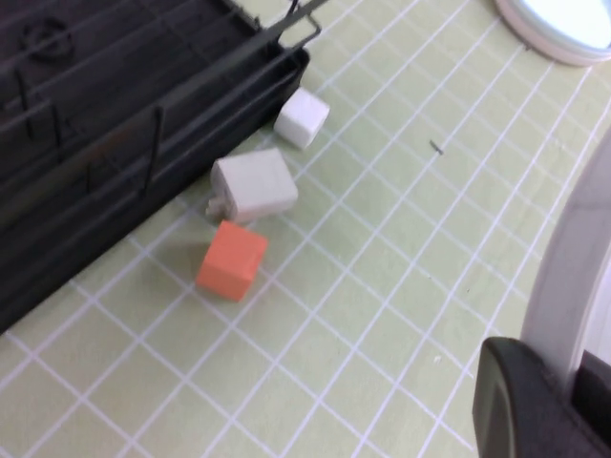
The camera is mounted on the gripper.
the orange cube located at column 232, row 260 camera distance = 39.2 cm.
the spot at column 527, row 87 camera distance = 64.8 cm.
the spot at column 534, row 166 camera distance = 59.0 cm.
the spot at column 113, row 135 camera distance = 29.7 cm.
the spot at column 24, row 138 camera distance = 41.0 cm.
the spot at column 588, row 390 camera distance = 9.1 cm.
